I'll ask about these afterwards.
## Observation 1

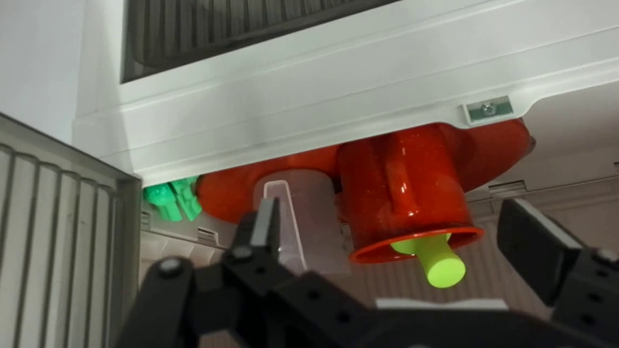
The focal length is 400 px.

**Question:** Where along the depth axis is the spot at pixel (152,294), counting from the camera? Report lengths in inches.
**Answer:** 3.8

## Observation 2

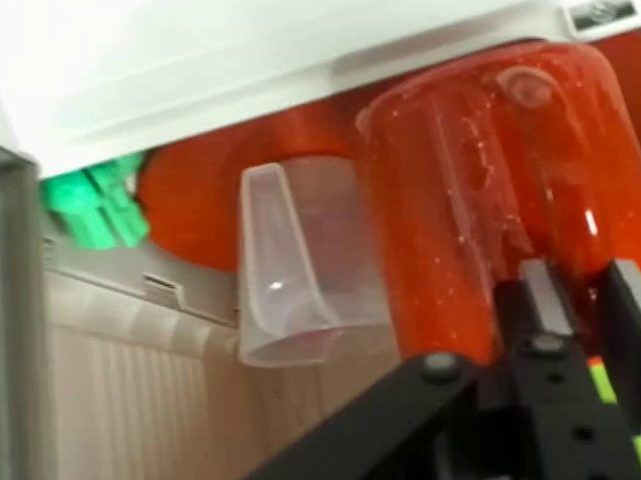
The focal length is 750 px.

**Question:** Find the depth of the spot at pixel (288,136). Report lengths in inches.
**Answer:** 12.7

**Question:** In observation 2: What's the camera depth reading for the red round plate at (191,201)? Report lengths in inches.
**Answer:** 13.3

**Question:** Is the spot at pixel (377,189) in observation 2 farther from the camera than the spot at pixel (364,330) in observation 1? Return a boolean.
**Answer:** true

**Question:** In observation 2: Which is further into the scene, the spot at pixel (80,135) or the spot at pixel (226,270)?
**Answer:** spot at pixel (226,270)

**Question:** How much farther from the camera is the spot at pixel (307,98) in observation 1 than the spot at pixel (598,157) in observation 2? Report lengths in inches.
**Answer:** 1.6

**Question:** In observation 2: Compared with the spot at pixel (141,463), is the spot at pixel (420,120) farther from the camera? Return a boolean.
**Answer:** false

